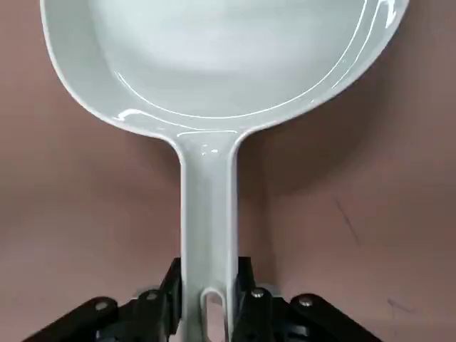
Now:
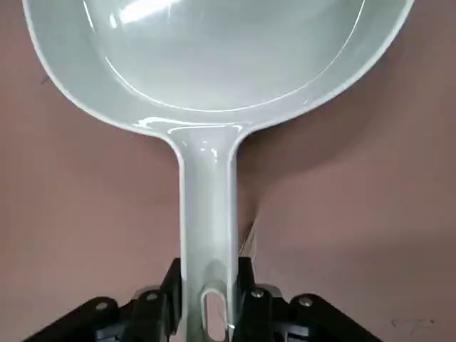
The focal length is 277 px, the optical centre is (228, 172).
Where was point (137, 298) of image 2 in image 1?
on the gripper
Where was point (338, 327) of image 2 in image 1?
on the gripper
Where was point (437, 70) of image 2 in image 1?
out of view
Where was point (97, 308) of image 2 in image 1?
on the gripper
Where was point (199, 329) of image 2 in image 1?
moved
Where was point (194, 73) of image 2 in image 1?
out of view
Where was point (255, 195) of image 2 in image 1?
out of view
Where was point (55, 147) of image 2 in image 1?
out of view
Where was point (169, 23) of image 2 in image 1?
out of view
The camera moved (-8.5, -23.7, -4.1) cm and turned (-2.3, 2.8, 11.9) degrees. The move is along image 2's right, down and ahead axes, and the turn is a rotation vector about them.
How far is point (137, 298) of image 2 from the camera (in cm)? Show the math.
Match in image 1: it moves with the camera, so can't triangulate
Estimated depth ≈ 10.7 cm
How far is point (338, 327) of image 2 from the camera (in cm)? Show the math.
Match in image 1: it moves with the camera, so can't triangulate
Estimated depth ≈ 8.7 cm
